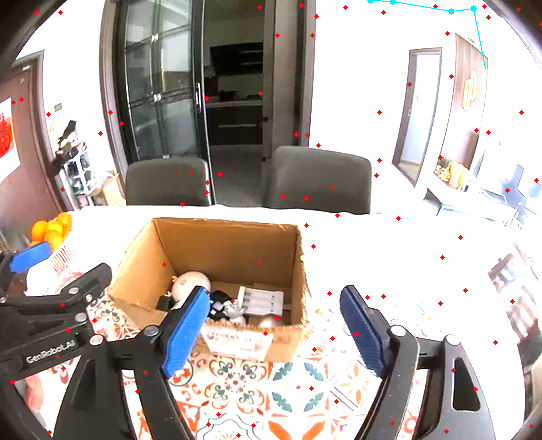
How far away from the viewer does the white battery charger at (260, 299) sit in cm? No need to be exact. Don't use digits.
thirty-three centimetres
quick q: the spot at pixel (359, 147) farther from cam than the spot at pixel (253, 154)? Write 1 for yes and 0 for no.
0
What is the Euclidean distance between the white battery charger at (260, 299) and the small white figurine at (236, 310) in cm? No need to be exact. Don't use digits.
five centimetres
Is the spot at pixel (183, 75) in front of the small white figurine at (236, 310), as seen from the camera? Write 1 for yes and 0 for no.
0
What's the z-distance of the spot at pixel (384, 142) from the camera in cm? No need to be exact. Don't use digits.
one hundred eighteen centimetres
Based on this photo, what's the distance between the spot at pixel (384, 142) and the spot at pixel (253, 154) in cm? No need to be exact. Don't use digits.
two hundred five centimetres
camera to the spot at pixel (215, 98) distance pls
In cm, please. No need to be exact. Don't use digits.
two hundred sixty-eight centimetres
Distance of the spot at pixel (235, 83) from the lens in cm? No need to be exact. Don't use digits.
two hundred fifty-four centimetres
